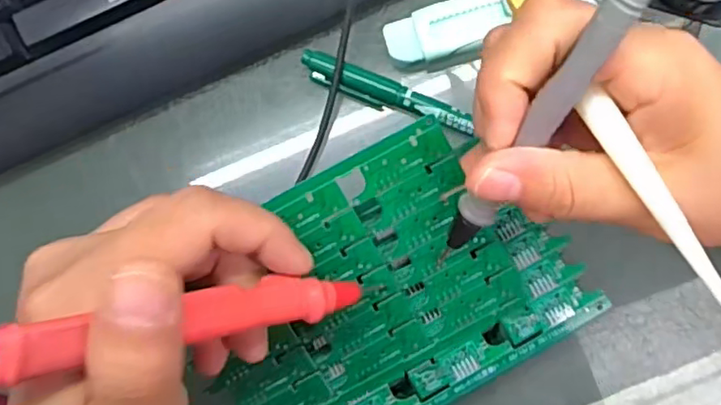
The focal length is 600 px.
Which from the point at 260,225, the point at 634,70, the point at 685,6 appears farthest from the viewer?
the point at 685,6

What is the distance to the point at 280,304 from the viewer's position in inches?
7.66

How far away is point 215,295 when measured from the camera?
0.181 metres

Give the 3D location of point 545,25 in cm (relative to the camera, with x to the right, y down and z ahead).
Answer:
(5.1, -4.8, 15.9)

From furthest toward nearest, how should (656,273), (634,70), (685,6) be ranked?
(656,273) > (685,6) > (634,70)

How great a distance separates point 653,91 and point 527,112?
0.035 meters

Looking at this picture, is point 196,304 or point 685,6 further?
point 685,6

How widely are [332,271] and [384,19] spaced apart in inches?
4.99

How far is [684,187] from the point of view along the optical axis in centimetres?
17.1

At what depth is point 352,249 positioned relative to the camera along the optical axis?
23.3cm

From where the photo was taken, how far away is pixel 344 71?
27.5 centimetres

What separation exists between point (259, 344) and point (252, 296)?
0.031 meters

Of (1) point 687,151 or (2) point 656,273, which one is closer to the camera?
(1) point 687,151

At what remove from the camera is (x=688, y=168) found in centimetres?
16.9

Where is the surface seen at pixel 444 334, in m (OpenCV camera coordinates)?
(0.035, 0.053, 0.242)

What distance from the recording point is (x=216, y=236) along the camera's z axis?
175 mm

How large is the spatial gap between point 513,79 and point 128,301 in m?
0.113

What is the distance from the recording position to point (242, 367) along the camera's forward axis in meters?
0.242

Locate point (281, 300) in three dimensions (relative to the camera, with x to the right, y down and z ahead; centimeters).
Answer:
(-2.4, 3.1, 19.5)

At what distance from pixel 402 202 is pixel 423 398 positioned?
0.082m

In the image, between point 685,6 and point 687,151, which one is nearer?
point 687,151

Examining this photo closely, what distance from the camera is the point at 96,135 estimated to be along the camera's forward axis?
0.299 meters

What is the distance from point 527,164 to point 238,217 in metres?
0.086
